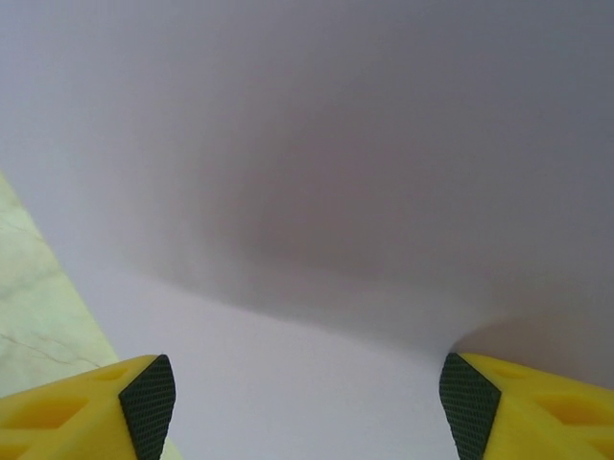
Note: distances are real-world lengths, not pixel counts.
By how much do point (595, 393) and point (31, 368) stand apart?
202 millimetres

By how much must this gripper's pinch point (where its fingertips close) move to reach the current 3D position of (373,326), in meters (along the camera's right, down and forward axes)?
(0.016, -0.011, 0.002)

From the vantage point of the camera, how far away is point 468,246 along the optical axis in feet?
0.263

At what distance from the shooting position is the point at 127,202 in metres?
0.112

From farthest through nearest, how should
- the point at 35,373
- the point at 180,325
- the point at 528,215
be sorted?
the point at 35,373 → the point at 180,325 → the point at 528,215

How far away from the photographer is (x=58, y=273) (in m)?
0.136

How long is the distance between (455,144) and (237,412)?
0.350 ft

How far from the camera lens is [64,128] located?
0.364 feet

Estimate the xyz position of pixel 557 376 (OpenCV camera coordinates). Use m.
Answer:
(0.051, 0.029, 0.075)

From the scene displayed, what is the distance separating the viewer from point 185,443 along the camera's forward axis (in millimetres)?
143

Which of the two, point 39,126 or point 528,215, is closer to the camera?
point 528,215

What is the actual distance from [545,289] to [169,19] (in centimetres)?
10.3

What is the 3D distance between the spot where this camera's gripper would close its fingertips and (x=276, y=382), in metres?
0.026

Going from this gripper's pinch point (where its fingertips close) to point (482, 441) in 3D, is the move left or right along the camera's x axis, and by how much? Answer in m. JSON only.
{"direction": "right", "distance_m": 0.034}

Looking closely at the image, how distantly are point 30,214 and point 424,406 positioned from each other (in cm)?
14.1

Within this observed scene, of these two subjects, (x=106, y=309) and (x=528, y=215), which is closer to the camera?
(x=528, y=215)

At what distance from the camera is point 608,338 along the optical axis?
0.250 ft

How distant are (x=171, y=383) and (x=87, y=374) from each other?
0.020 metres

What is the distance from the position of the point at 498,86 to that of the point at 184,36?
6.9cm

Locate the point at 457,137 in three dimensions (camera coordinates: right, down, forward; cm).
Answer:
(3.0, -1.8, 7.4)

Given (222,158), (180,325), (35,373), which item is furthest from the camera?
(35,373)

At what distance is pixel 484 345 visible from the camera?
0.283 feet

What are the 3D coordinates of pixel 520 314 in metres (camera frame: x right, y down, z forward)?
(0.047, 0.018, 0.081)

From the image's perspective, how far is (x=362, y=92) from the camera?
0.077 meters

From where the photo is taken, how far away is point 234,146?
9.2 cm

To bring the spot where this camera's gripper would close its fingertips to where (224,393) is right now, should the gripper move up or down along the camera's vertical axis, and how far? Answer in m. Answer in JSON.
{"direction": "down", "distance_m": 0.019}

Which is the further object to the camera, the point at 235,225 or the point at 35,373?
the point at 35,373
